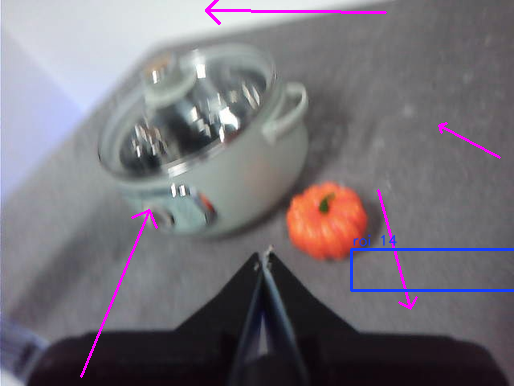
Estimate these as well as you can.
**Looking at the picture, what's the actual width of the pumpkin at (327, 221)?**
3.2 inches

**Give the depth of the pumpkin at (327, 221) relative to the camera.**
14.0 inches

